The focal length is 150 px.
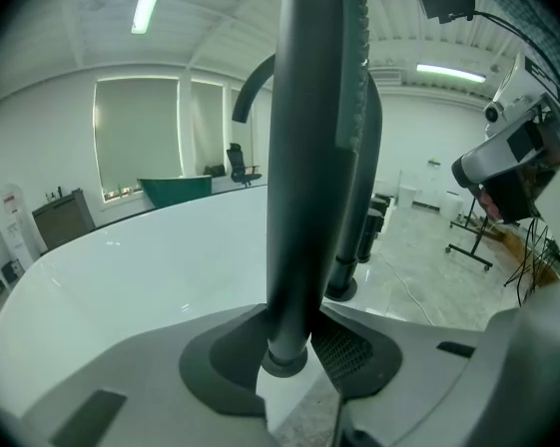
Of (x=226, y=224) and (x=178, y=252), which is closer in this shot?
(x=178, y=252)

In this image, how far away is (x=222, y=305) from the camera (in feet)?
2.159

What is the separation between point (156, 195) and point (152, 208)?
640 millimetres

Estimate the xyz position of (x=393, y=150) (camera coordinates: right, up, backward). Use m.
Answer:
(2.722, 1.788, -2.913)

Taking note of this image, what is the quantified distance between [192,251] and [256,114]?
164.15 inches

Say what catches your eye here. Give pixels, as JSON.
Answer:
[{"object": "bathtub", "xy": [111, 282]}]

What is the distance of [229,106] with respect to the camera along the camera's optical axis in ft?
9.629

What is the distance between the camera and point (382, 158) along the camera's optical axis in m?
3.151

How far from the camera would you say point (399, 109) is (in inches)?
96.06

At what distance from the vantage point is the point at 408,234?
1.531 metres

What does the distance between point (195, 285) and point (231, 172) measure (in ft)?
10.752

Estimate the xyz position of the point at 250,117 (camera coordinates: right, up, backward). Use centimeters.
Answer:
(-77.8, 273.4, -340.3)

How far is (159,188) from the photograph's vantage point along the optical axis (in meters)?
1.930

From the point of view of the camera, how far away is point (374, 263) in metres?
1.079

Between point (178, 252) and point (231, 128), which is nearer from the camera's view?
point (178, 252)

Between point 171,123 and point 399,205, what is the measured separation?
16.232 ft

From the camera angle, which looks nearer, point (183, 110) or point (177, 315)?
point (177, 315)

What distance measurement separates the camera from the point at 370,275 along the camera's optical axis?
3.147ft
